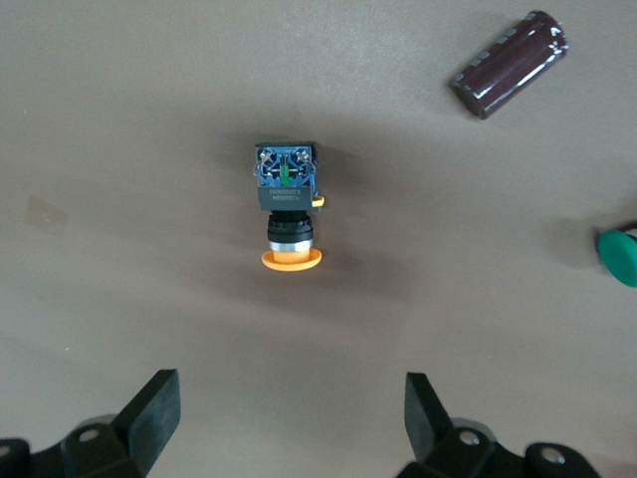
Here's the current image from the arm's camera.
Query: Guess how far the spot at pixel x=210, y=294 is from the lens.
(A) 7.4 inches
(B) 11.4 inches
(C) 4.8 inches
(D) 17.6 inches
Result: B
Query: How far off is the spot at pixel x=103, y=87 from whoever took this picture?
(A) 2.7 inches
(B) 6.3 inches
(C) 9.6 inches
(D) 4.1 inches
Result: C
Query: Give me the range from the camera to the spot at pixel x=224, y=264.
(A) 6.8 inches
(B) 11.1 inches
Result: B
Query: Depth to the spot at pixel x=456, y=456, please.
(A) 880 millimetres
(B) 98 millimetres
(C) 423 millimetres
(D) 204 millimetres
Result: B
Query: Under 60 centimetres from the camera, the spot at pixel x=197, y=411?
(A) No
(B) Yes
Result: B
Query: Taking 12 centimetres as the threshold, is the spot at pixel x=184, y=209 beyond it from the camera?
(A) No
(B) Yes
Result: B
